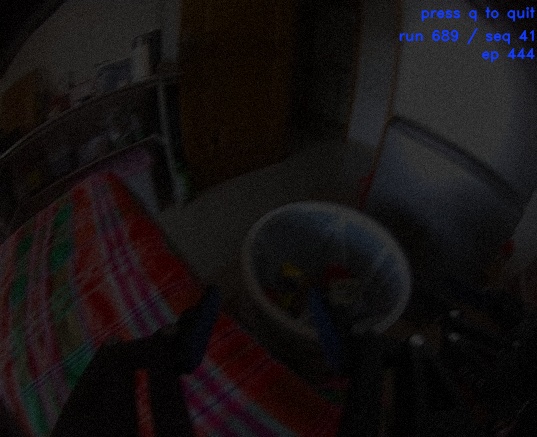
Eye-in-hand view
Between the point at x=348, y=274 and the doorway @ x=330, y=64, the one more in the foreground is the point at x=348, y=274.
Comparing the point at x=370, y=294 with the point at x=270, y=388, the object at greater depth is the point at x=370, y=294.
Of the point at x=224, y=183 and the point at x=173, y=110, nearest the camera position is the point at x=173, y=110.
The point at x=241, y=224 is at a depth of 1.047 metres.
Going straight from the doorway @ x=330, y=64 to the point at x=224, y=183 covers 2.946 metres.
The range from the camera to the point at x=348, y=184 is 1.445 metres.
